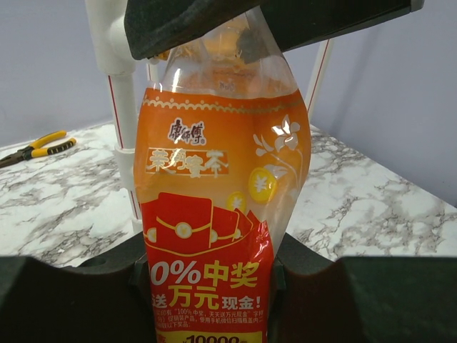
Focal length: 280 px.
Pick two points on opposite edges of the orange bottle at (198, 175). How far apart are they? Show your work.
Physical size ≈ 5.2 cm
Edges: (134, 175), (306, 175)
Size in the image = 306 − 134 = 172 px
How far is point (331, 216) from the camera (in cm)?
51.2
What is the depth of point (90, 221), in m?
0.447
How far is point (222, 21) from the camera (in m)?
0.073
